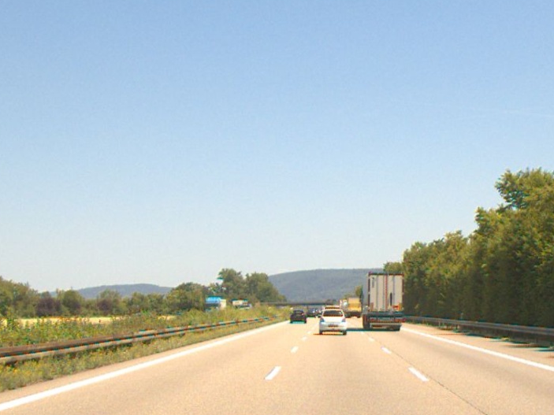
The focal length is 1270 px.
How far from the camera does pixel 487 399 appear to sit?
21388 millimetres

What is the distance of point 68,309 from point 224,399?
63.1 ft

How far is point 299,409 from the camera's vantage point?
1939cm

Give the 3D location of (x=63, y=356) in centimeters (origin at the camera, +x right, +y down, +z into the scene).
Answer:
(-529, 353, 3187)

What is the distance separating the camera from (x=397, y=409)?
19.4 metres

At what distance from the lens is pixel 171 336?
172 feet

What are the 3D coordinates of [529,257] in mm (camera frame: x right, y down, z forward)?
(14477, 2728, 72300)

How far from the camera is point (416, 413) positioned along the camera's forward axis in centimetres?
1852

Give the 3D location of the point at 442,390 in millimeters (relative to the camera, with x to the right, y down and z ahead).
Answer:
(3173, 3343, 24168)

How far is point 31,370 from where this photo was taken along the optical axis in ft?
87.0

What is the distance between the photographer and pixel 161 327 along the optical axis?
164 ft

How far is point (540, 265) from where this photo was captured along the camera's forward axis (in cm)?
6863

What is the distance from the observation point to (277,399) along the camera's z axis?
21.1 metres
